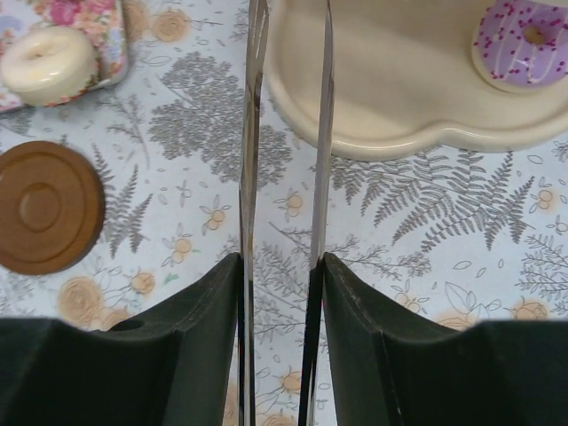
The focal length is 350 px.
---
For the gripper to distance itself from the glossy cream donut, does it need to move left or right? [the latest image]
Right.

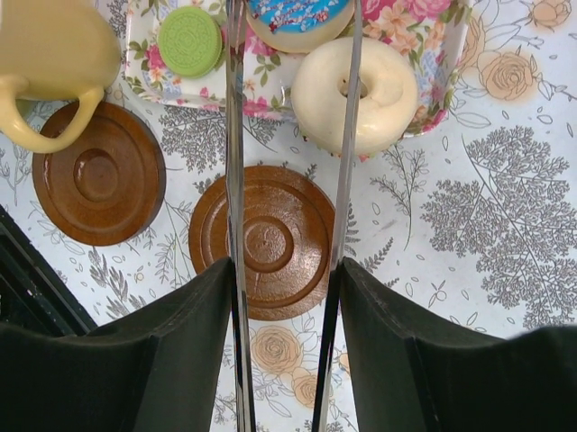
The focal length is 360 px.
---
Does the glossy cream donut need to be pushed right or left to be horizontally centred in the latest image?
Left.

